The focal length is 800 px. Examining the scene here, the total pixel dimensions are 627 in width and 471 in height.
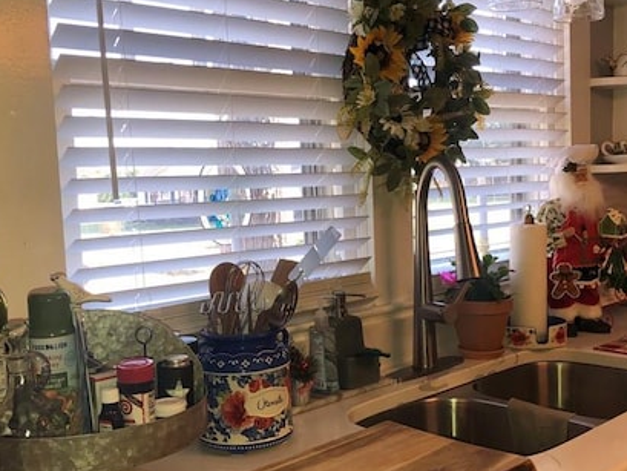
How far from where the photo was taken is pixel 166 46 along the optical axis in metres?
1.41

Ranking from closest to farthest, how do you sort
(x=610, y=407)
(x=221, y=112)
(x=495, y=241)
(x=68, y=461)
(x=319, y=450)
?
(x=68, y=461)
(x=319, y=450)
(x=221, y=112)
(x=610, y=407)
(x=495, y=241)

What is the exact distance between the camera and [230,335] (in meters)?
1.27

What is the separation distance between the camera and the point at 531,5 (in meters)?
1.71

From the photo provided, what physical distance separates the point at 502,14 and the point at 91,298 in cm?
148

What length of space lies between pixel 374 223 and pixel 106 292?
65 cm

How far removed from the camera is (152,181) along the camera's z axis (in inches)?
55.2

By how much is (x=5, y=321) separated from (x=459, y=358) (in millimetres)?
1034

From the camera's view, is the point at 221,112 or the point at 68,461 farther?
the point at 221,112

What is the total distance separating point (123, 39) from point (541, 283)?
1096mm

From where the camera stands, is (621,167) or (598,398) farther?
(621,167)

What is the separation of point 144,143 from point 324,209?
1.45 ft

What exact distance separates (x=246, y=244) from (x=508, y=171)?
0.95 meters

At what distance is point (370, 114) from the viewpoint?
5.36 ft

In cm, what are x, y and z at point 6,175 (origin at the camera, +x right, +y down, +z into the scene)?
(-46, -9, 120)

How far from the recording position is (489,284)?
5.79 ft

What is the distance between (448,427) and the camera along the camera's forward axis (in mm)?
1588

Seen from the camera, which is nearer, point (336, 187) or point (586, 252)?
point (336, 187)

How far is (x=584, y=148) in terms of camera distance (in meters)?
2.17

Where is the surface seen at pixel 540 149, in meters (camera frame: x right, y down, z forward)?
(0.66, -0.25, 2.29)

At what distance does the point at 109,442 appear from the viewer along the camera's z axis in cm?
97

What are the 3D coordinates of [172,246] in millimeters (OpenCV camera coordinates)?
(-256, 20, 1449)

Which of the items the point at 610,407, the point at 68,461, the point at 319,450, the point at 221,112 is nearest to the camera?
the point at 68,461
